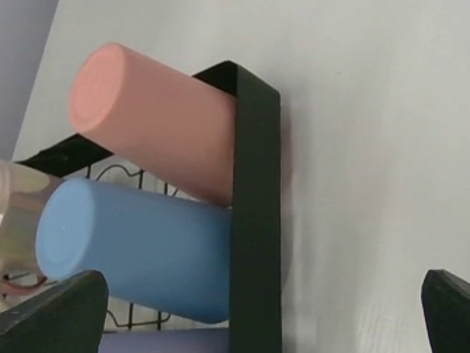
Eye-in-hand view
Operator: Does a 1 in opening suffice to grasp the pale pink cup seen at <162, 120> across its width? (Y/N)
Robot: N
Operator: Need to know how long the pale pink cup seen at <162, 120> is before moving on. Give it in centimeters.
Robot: 11.2 cm
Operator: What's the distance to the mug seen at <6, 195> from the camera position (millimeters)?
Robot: 404 mm
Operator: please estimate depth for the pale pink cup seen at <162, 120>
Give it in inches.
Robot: 13.0 in
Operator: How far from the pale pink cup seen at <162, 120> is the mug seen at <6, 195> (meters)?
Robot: 0.160 m
